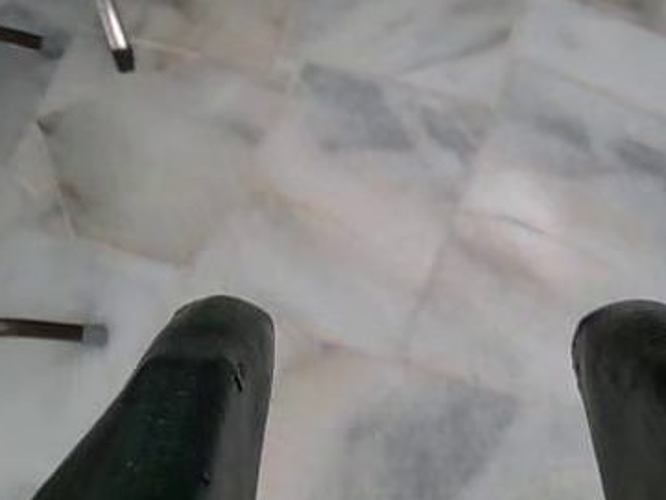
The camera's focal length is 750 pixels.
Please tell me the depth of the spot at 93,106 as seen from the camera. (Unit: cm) 97.5 centimeters
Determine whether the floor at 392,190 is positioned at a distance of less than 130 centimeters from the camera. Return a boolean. True
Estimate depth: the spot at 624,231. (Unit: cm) 81.5 centimeters
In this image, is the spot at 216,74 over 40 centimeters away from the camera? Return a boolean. True
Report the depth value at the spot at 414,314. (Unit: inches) 31.8 inches
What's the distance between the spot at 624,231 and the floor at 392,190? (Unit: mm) 267 millimeters
